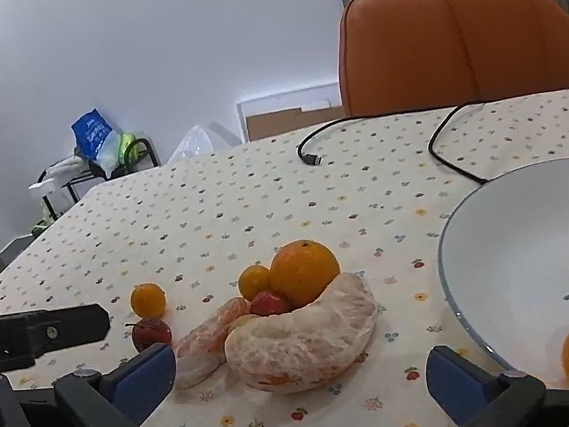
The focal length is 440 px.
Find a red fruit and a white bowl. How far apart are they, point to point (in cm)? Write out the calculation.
Red fruit: at (270, 304), depth ≈ 24.0 cm
White bowl: at (520, 210), depth ≈ 24.2 cm
Offset in the image plane ≈ 16.1 cm
Depth offset = 24.2 - 24.0 = 0.2 cm
Distance = sqrt(offset in the image plane^2 + depth offset^2) = sqrt(16.1^2 + 0.2^2) = 16.1 cm
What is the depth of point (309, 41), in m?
1.57
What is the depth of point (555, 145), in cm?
35.2
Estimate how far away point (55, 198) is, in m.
2.03
